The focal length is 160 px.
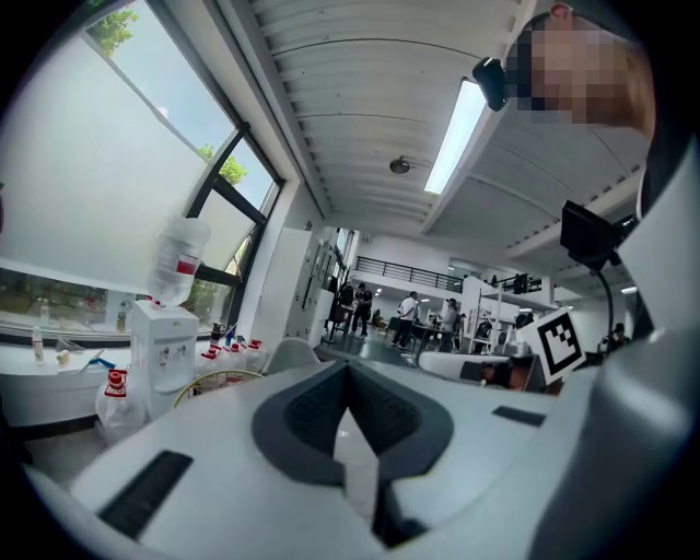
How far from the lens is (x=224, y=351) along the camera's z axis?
115.7 centimetres

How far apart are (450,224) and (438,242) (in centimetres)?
38.8

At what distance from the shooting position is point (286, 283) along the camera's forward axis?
1.758m

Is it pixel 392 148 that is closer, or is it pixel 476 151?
pixel 476 151

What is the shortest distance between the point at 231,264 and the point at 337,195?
1967mm

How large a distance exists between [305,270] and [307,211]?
112.3cm

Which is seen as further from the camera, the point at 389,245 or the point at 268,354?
the point at 389,245

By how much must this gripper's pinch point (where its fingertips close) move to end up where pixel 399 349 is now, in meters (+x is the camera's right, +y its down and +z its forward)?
(1.271, 1.672, 3.656)

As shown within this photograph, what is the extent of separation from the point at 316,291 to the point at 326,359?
111.7 cm

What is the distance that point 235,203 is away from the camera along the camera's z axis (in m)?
1.437

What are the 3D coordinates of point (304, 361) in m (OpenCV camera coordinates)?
(-0.324, 0.623, 1.151)

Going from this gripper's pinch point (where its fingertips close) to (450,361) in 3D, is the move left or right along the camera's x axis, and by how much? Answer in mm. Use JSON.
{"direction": "right", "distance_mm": 97}

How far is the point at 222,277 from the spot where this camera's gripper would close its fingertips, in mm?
1917

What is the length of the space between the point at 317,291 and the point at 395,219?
6.333ft

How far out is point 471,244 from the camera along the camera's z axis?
2667mm

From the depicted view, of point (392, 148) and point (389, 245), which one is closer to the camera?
point (392, 148)

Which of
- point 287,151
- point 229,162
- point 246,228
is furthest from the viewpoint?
point 246,228

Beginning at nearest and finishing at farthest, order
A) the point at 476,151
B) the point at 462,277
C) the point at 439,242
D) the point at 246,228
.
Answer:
the point at 476,151
the point at 246,228
the point at 439,242
the point at 462,277

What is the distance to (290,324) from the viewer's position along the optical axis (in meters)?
1.761

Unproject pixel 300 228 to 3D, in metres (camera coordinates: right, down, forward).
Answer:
(-0.700, -0.759, 2.339)

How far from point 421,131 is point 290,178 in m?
1.691

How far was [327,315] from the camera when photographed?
9.549 ft

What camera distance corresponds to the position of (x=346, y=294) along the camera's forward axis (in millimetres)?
3422

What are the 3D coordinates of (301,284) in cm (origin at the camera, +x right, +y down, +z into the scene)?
(-52.9, 6.6, 185.1)

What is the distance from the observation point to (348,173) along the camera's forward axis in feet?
6.787

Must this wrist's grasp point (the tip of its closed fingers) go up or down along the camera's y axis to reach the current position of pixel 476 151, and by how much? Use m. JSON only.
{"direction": "up", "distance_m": 1.189}

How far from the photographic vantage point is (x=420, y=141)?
4.315ft
